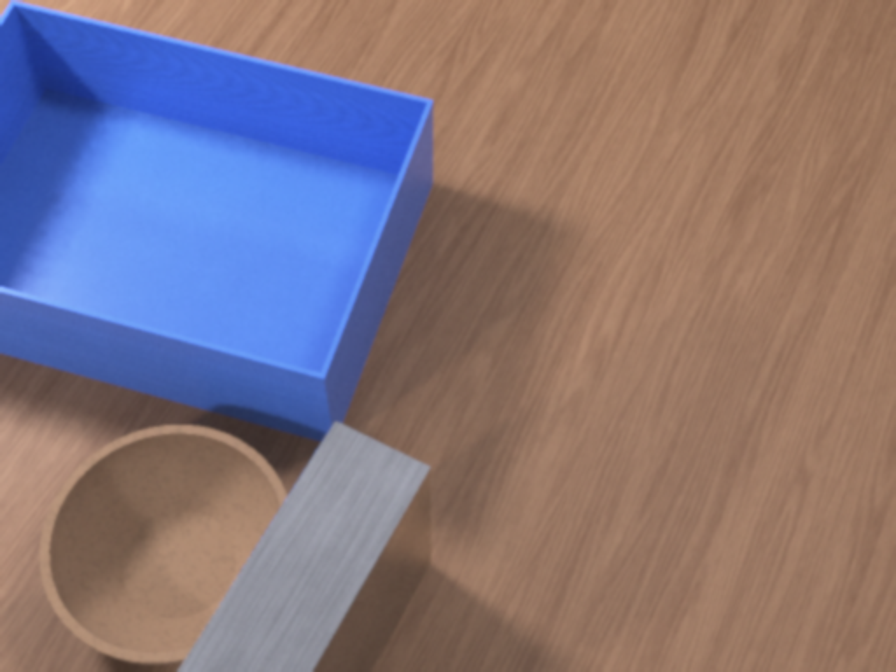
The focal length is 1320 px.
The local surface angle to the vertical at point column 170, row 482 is 50 deg.
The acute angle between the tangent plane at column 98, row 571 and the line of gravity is 52 deg.
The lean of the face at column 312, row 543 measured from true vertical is 90 deg.
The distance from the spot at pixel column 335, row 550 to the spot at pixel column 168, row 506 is 166 millimeters.
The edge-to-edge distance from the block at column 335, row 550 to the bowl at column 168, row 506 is 4 millimeters.
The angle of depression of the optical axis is 60 deg.
